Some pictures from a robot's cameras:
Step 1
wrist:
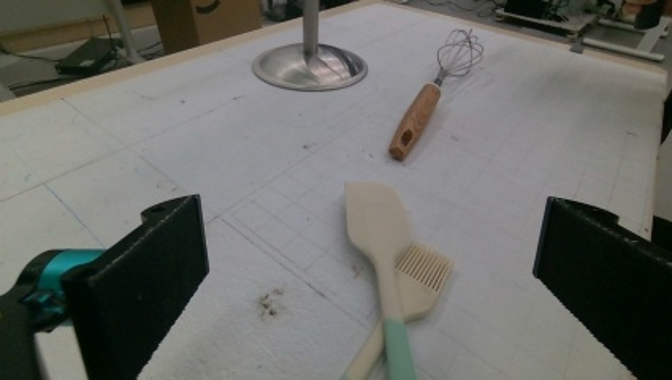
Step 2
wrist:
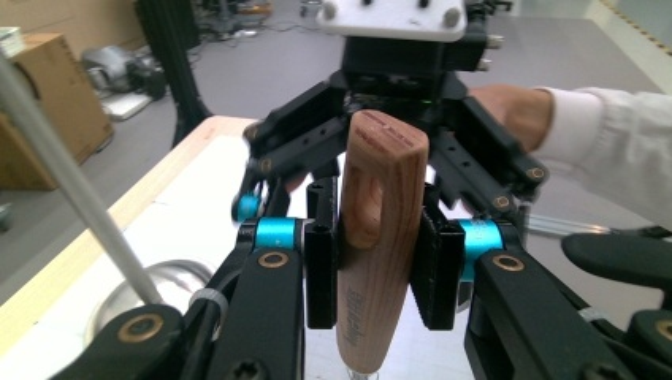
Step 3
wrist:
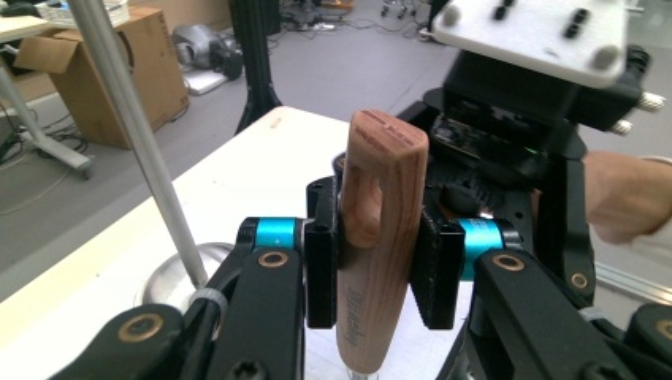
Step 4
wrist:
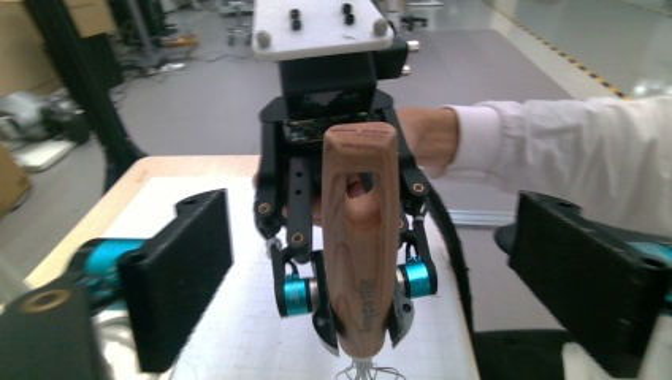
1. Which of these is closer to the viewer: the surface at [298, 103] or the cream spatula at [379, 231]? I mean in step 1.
the cream spatula at [379, 231]
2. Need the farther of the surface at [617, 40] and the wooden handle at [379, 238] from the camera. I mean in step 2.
the surface at [617, 40]
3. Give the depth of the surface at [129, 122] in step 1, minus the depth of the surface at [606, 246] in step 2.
-9.4cm
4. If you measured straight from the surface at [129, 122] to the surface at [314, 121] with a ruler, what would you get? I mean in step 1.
17.7cm
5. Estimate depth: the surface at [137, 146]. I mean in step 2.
177.0cm
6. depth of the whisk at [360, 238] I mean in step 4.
9.3cm
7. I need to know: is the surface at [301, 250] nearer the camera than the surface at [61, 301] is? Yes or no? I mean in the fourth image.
no
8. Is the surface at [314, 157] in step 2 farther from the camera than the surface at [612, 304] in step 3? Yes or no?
no
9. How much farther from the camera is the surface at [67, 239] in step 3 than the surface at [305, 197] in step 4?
106.1cm
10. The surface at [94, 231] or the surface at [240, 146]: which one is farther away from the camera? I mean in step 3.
the surface at [94, 231]
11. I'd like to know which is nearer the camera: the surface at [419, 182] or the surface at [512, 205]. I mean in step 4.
the surface at [419, 182]
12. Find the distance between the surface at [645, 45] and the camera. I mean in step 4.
280.2cm
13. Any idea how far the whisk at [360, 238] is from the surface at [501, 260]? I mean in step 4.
129.3cm
